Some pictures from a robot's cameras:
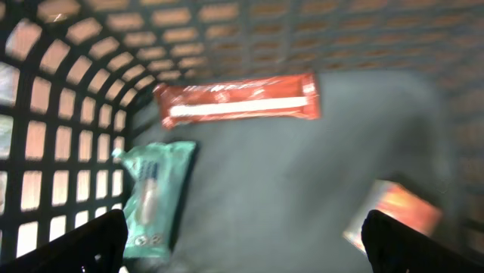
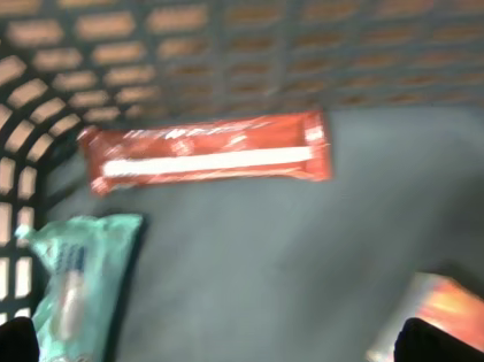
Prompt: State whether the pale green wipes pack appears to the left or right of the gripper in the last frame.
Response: Left

